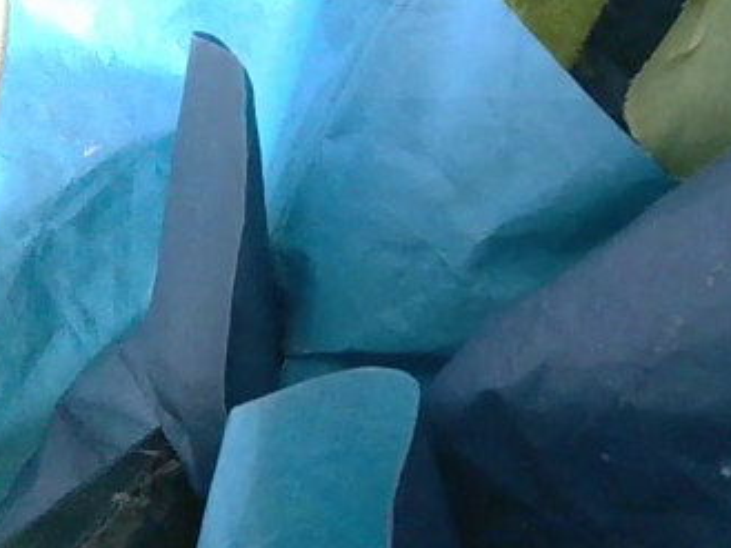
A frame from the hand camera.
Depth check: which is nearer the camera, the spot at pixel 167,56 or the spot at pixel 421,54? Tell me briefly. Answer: Pretty sure it's the spot at pixel 421,54.
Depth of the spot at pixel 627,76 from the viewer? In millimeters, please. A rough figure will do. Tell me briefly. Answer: I'd estimate 97 millimetres.
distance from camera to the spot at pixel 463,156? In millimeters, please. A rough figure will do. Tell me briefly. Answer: Somewhere near 83 millimetres.
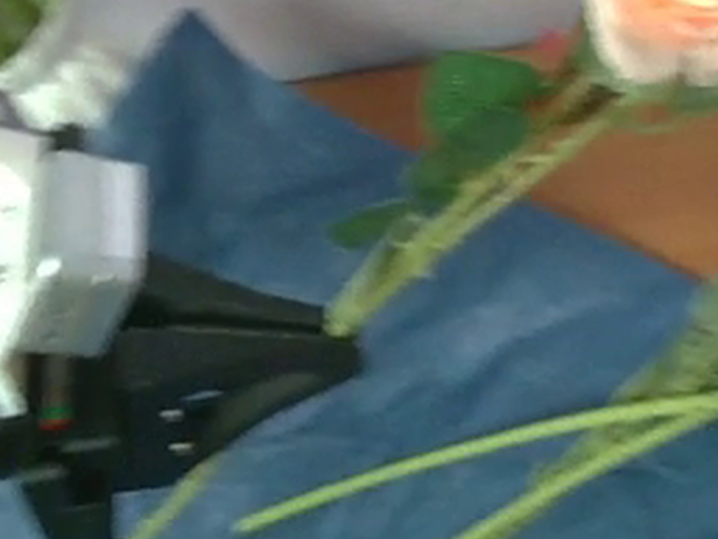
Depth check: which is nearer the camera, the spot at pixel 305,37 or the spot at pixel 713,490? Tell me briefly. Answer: Pretty sure it's the spot at pixel 713,490.
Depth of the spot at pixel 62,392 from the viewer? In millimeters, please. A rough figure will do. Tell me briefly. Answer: I'd estimate 322 millimetres.
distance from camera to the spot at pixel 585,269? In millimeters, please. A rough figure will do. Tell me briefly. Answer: Somewhere near 605 millimetres.
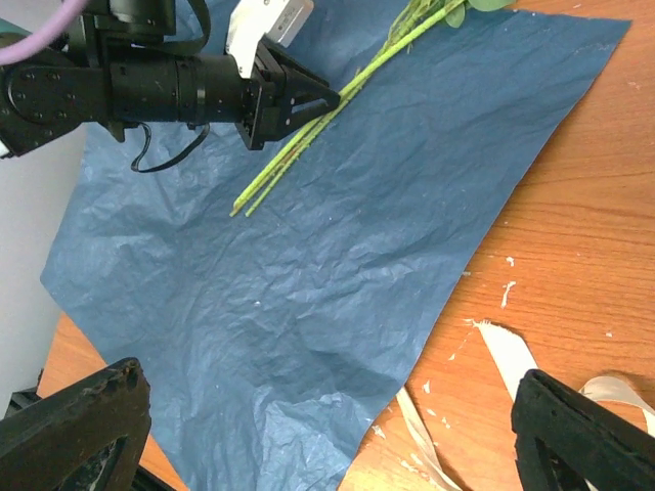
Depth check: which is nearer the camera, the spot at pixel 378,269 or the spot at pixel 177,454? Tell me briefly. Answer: Pretty sure it's the spot at pixel 378,269.
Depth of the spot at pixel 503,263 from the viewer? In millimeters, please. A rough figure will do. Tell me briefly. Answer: I'd estimate 291 millimetres.
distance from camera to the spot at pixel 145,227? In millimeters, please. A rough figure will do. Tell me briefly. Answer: Somewhere near 532 millimetres.
